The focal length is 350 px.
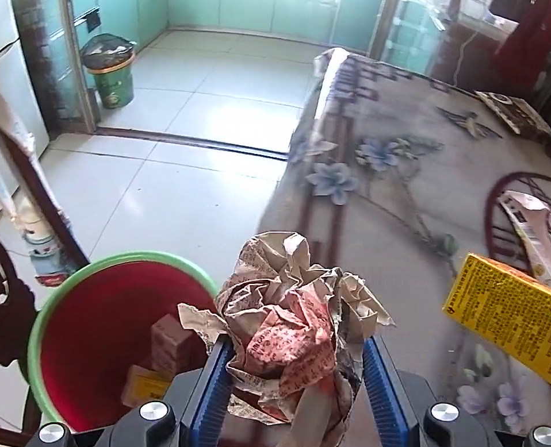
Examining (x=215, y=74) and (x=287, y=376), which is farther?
(x=215, y=74)

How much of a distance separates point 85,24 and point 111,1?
27.7 cm

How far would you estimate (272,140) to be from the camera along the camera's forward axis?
1607 millimetres

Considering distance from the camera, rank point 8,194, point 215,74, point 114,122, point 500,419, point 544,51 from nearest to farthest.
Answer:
point 500,419 < point 8,194 < point 544,51 < point 114,122 < point 215,74

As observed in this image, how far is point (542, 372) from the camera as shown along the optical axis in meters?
0.115

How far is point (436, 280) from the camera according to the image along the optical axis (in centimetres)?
32.5

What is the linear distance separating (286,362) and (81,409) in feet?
1.271

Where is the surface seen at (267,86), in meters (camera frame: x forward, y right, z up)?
(1.922, -0.056, 0.787)

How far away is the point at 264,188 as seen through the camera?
4.629 ft

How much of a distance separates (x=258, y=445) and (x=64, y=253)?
47.9cm

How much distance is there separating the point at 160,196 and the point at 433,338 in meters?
1.237

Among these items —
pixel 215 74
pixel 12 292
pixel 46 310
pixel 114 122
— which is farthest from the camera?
pixel 215 74

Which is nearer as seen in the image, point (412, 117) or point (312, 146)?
point (312, 146)

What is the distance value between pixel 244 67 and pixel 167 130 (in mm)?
758

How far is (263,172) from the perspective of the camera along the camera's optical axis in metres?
1.467

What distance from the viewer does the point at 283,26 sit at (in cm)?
231.6

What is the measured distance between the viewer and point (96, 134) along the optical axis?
1575 millimetres

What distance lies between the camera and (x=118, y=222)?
125.2cm

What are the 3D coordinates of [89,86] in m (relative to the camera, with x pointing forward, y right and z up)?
(1.544, -0.959, 0.722)

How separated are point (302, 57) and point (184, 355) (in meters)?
2.218

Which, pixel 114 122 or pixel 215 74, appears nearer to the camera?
pixel 114 122

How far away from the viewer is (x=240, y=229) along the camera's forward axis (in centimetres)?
127.2

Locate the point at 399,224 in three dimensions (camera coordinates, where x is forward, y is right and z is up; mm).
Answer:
(365, 133, 0)
